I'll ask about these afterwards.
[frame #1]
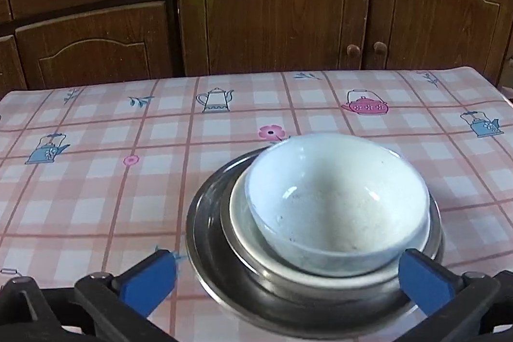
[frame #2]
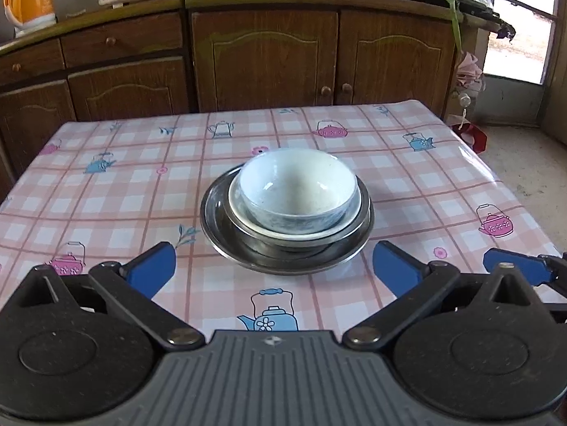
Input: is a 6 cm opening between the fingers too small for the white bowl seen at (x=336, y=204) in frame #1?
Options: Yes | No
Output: Yes
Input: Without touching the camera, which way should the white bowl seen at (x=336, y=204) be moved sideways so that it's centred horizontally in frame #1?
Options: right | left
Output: left
